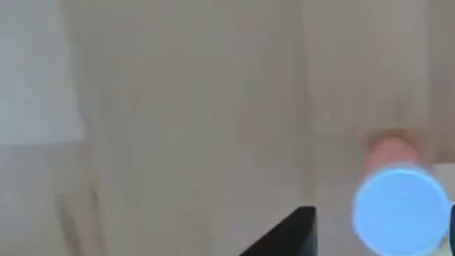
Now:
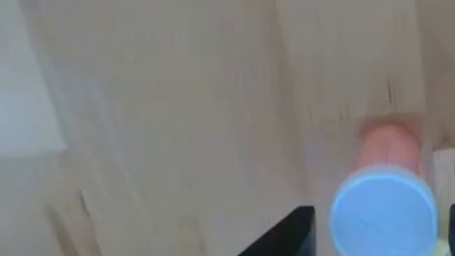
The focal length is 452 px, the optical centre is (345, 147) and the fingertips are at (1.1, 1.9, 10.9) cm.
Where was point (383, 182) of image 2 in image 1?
[404, 176]
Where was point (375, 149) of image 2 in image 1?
[383, 157]
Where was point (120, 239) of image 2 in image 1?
[126, 231]
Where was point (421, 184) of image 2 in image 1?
[436, 181]
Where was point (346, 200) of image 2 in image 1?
[368, 192]
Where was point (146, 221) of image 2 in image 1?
[154, 215]
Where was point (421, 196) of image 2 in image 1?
[437, 190]
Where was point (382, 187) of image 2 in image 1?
[402, 181]
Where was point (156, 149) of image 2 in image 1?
[172, 146]
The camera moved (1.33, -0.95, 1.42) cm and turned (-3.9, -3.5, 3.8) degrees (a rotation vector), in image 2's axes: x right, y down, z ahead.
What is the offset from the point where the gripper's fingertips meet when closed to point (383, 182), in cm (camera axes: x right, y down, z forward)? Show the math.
Same point in image 1: (404, 176)
Lens distortion: small
Without the rotation = (404, 176) rotated by (3.9, 3.5, -3.8) degrees = (433, 140)
Shift in x = 433 - 383 = 50 px
Pixels from centre = 433 - 345 = 88 px
Depth = (focal length · move right - pixels from centre · move ahead) / shift = (452 · 1.33 - 88 · 1.42) / 50 = (601.16 - 124.96) / 50 = 476.2 / 50 = 9.5 cm
Right of the camera = (x - centre x) · depth / focal length = (383 - 345) · 9.5 / 452 = 0.8 cm
Down from the camera = (y - centre y) · depth / focal length = (182 - 147) · 9.5 / 452 = 0.7 cm
Offset = (right, down, depth) - fingertips = (0.8, 0.7, 9.5) - (1.1, 1.9, 10.9) = (-0.3, -1.2, -1.4) cm
If I closed now, would that point be between the fingertips? maybe
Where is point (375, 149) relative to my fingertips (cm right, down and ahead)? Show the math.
Same point in image 1: (383, 157)
Lens distortion: small
Without the rotation = (383, 157) rotated by (3.9, 3.5, -3.8) degrees = (411, 123)
Shift in x = 411 - 375 = 36 px
Pixels from centre = 411 - 345 = 66 px
Depth = (focal length · move right - pixels from centre · move ahead) / shift = (452 · 1.33 - 66 · 1.42) / 36 = (601.16 - 93.72) / 36 = 507.44 / 36 = 14.1 cm
Right of the camera = (x - centre x) · depth / focal length = (375 - 345) · 14.1 / 452 = 0.9 cm
Down from the camera = (y - centre y) · depth / focal length = (149 - 147) · 14.1 / 452 = 0.1 cm
Offset = (right, down, depth) - fingertips = (0.9, 0.1, 14.1) - (1.1, 1.9, 10.9) = (-0.2, -1.8, 3.2) cm
If I closed now, would that point be between the fingertips? no
